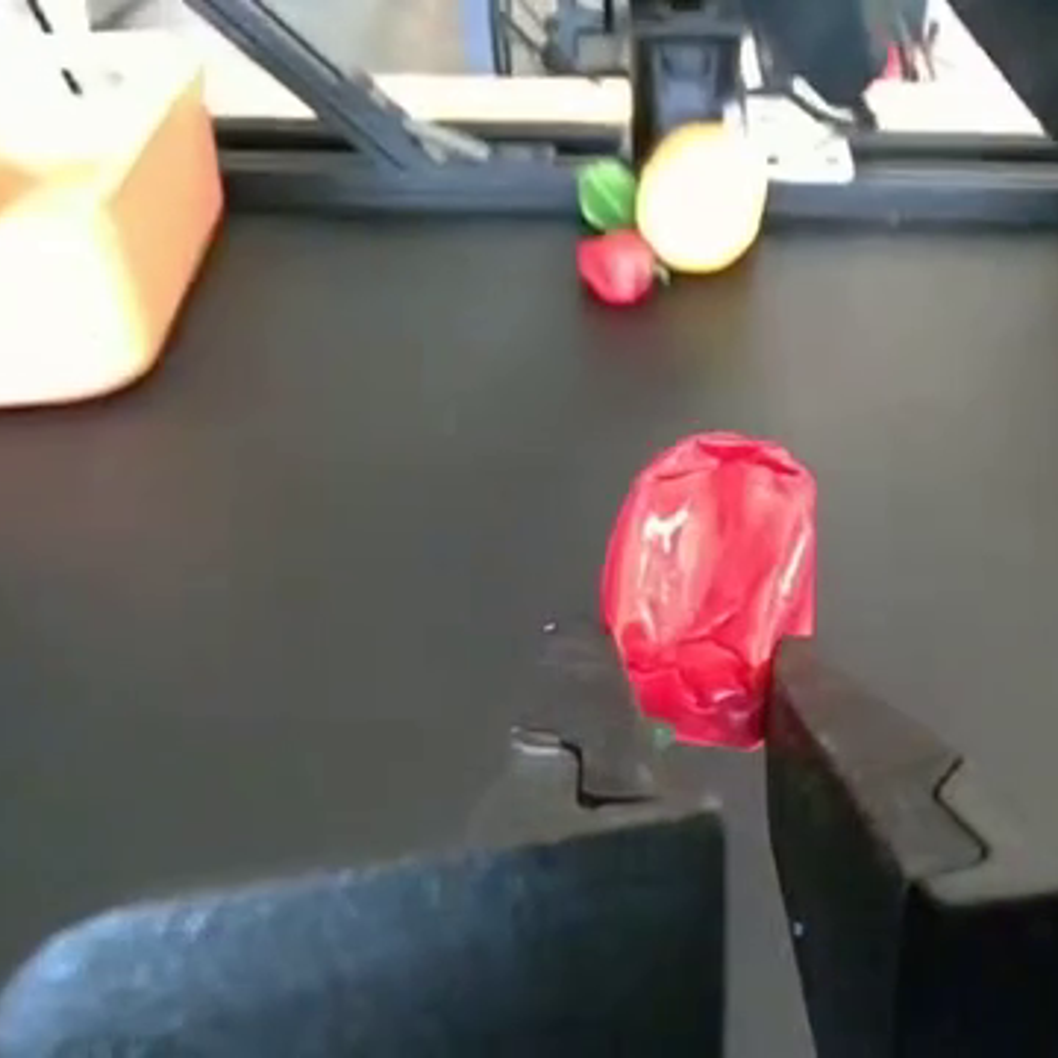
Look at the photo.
> What gripper opening do I need for the yellow lemon seen at <700, 177>?
Approximately 58 millimeters
> depth of the yellow lemon seen at <700, 177>
Approximately 418 millimeters
